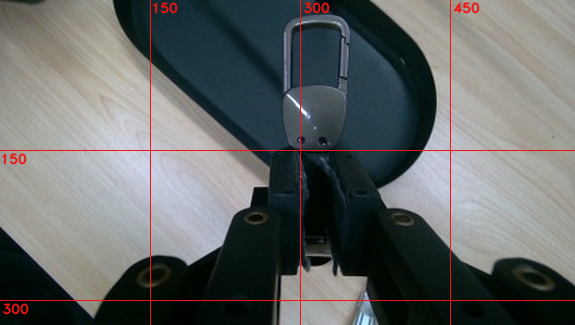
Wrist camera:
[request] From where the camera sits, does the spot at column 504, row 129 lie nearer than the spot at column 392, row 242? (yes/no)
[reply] no
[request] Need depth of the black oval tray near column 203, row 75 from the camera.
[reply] about 26.1 centimeters
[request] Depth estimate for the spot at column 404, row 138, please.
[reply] about 25.8 centimeters
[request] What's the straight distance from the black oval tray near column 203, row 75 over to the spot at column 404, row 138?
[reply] about 18.5 centimeters
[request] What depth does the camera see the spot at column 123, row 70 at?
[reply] about 26.2 centimeters
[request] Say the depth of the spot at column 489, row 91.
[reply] about 26.4 centimeters
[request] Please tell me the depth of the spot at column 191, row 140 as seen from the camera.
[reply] about 25.8 centimeters
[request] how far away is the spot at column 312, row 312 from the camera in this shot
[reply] about 24.7 centimeters
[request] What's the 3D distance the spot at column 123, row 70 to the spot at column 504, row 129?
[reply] about 34.5 centimeters
